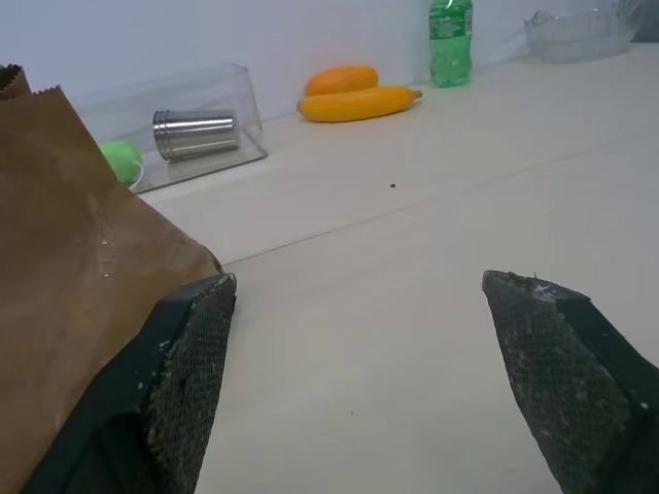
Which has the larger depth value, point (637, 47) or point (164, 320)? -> Point (637, 47).
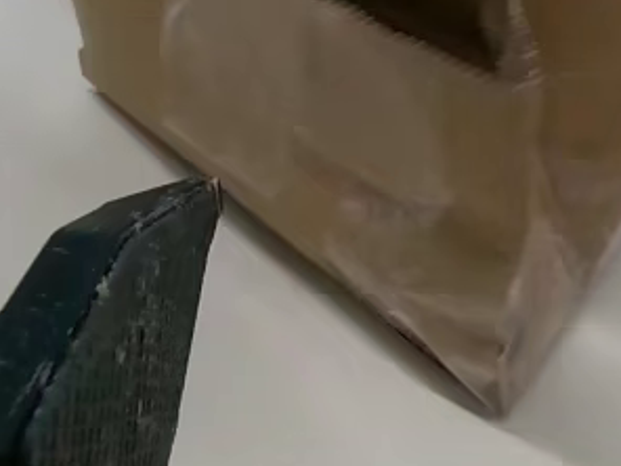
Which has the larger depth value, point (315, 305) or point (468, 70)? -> Point (315, 305).
